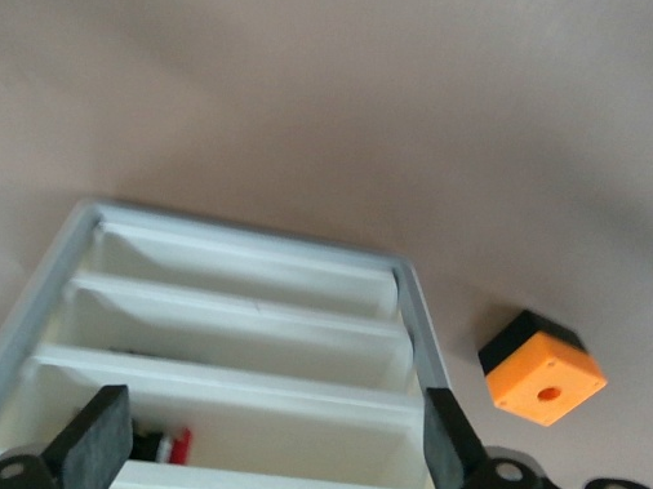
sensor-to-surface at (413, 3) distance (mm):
329
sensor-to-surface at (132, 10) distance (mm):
326
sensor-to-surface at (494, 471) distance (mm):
109
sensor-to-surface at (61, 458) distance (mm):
114
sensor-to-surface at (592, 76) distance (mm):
363
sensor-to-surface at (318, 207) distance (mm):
424
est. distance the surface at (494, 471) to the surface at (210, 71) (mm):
321
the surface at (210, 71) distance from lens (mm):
352
